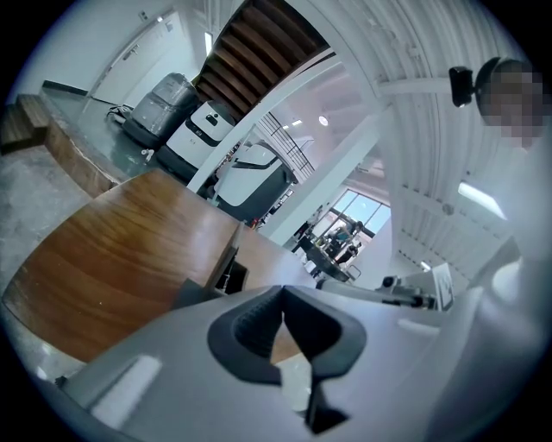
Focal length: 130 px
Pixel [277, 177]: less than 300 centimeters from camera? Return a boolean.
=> true
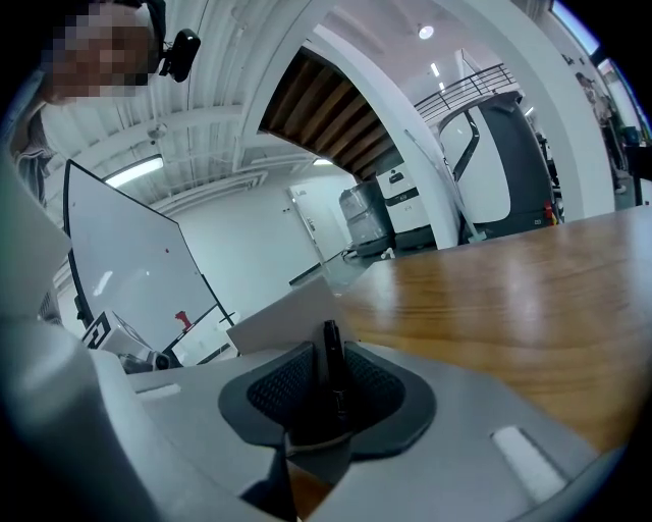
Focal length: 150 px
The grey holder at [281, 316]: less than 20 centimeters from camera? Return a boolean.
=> true
